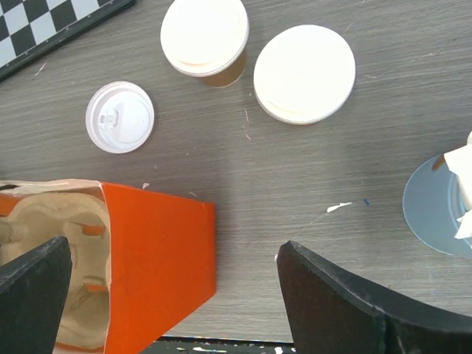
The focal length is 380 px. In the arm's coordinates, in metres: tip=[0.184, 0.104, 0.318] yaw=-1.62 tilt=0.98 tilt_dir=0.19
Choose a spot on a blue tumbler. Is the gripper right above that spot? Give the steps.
Blue tumbler: pixel (427, 208)
Going straight down, the gripper lands at: (266, 236)
Error right in the picture: about 0.150 m
Error up in the picture: about 0.026 m
Picture right, in the arm's axes = (cos(yaw), sin(yaw)) = (cos(-1.62), sin(-1.62)) = (-0.049, -0.999)
Picture up, in the arm's axes = (-sin(yaw), cos(yaw)) = (0.999, -0.049)
Move = error right * picture right + error up * picture up = 0.150 * (-0.049, -0.999) + 0.026 * (0.999, -0.049) = (0.019, -0.151) m
Target = tip + move = (0.184, 0.104) + (0.019, -0.151) = (0.203, -0.047) m
Distance to move = sqrt(0.019^2 + (-0.151)^2) = 0.152 m
Lined up (within 0.02 m)? 0.152 >= 0.02, so no
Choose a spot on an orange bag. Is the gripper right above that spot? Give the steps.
Orange bag: pixel (160, 273)
Going straight down, the gripper lands at: (266, 236)
Error right in the picture: about -0.064 m
Error up in the picture: about -0.027 m
Picture right, in the arm's axes = (cos(yaw), sin(yaw)) = (cos(-1.62), sin(-1.62)) = (-0.049, -0.999)
Picture up, in the arm's axes = (-sin(yaw), cos(yaw)) = (0.999, -0.049)
Move = error right * picture right + error up * picture up = -0.064 * (-0.049, -0.999) + (-0.027) * (0.999, -0.049) = (-0.024, 0.065) m
Target = tip + move = (0.184, 0.104) + (-0.024, 0.065) = (0.160, 0.169) m
Distance to move = sqrt((-0.024)^2 + 0.065^2) = 0.069 m
Lined up (within 0.02 m)? 0.069 >= 0.02, so no
